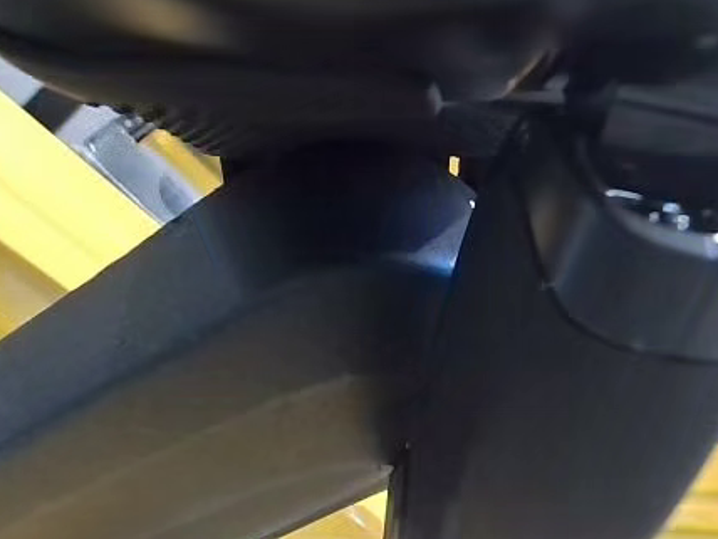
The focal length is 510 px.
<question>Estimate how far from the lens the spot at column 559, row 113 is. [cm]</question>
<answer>6.2 cm.</answer>
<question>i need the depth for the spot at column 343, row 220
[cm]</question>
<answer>8.3 cm.</answer>
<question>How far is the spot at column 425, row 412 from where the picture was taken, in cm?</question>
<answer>8.8 cm.</answer>
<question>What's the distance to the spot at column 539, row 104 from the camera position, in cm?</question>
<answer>6.6 cm.</answer>
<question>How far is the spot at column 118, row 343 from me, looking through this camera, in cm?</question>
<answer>9.9 cm.</answer>
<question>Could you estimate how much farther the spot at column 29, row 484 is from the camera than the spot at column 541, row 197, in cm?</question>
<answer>5.1 cm.</answer>
